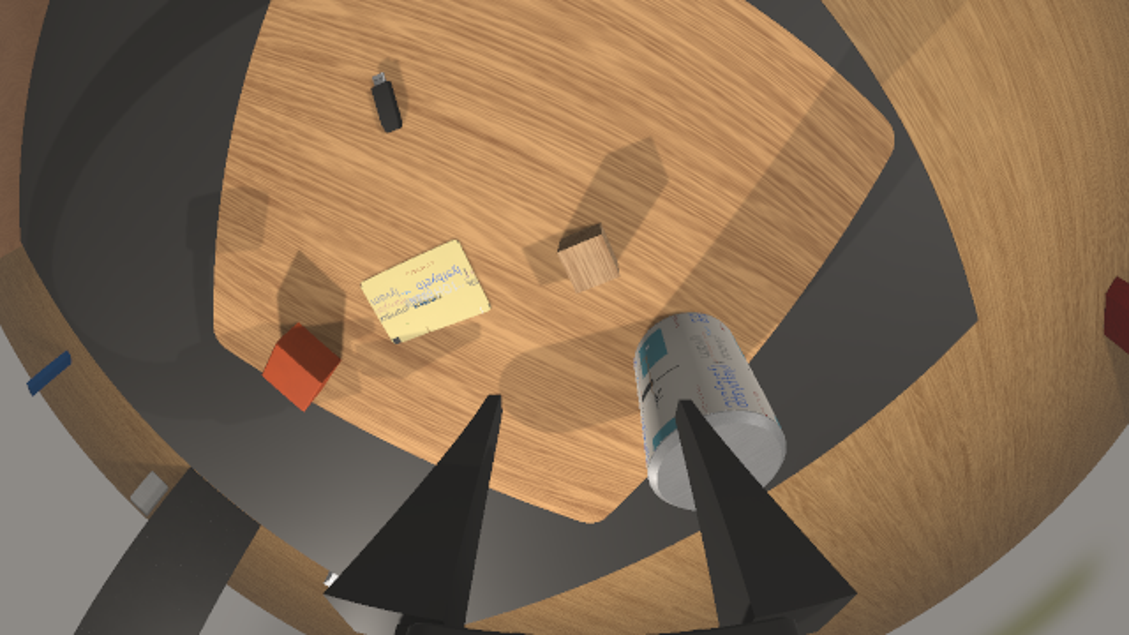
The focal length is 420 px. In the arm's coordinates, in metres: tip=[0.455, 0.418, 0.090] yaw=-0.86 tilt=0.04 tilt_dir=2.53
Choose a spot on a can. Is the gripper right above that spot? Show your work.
Can: pixel (718, 390)
Where the gripper would land: (592, 283)
Gap right in the picture ≈ 0.064 m
Gap up in the picture ≈ -0.015 m
Picture right, in the arm's axes = (cos(yaw), sin(yaw)) = (cos(-0.86), sin(-0.86)) = (0.652, -0.758)
Picture up, in the arm's axes = (-sin(yaw), cos(yaw)) = (0.758, 0.652)
Move = gap right * picture right + gap up * picture up = 0.064 * (0.652, -0.758) + (-0.015) * (0.758, 0.652) = (0.030, -0.058) m
Goal = tip + move = (0.455, 0.418) + (0.030, -0.058) = (0.485, 0.360) m
Distance to move = sqrt(0.030^2 + (-0.058)^2) = 0.065 m
Lined up (within 0.02 m)? 0.065 >= 0.02, so no
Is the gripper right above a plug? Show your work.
Plug: pixel (387, 103)
Where the gripper would land: (592, 283)
Gap right in the picture ≈ -0.127 m
Gap up in the picture ≈ 0.116 m
Picture right, in the arm's axes = (cos(yaw), sin(yaw)) = (cos(-0.86), sin(-0.86)) = (0.652, -0.758)
Picture up, in the arm's axes = (-sin(yaw), cos(yaw)) = (0.758, 0.652)
Move = gap right * picture right + gap up * picture up = -0.127 * (0.652, -0.758) + 0.116 * (0.758, 0.652) = (0.005, 0.172) m
Goal = tip + move = (0.455, 0.418) + (0.005, 0.172) = (0.460, 0.590) m
Distance to move = sqrt(0.005^2 + 0.172^2) = 0.172 m
Lined up (within 0.02 m)? 0.172 >= 0.02, so no
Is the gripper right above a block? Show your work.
Block: pixel (588, 258)
Where the gripper would land: (592, 283)
Gap right in the picture ≈ -0.003 m
Gap up in the picture ≈ 0.026 m
Picture right, in the arm's axes = (cos(yaw), sin(yaw)) = (cos(-0.86), sin(-0.86)) = (0.652, -0.758)
Picture up, in the arm's axes = (-sin(yaw), cos(yaw)) = (0.758, 0.652)
Move = gap right * picture right + gap up * picture up = -0.003 * (0.652, -0.758) + 0.026 * (0.758, 0.652) = (0.018, 0.019) m
Goal = tip + move = (0.455, 0.418) + (0.018, 0.019) = (0.473, 0.437) m
Distance to move = sqrt(0.018^2 + 0.019^2) = 0.026 m
Lined up (within 0.02 m)? 0.026 >= 0.02, so no
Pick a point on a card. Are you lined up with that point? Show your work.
Card: pixel (426, 293)
Where the gripper would land: (592, 283)
Gap right in the picture ≈ -0.113 m
Gap up in the picture ≈ -0.013 m
Picture right, in the arm's axes = (cos(yaw), sin(yaw)) = (cos(-0.86), sin(-0.86)) = (0.652, -0.758)
Picture up, in the arm's axes = (-sin(yaw), cos(yaw)) = (0.758, 0.652)
Move = gap right * picture right + gap up * picture up = -0.113 * (0.652, -0.758) + (-0.013) * (0.758, 0.652) = (-0.084, 0.077) m
Goal = tip + move = (0.455, 0.418) + (-0.084, 0.077) = (0.371, 0.495) m
Distance to move = sqrt((-0.084)^2 + 0.077^2) = 0.114 m
Lined up (within 0.02 m)? 0.114 >= 0.02, so no
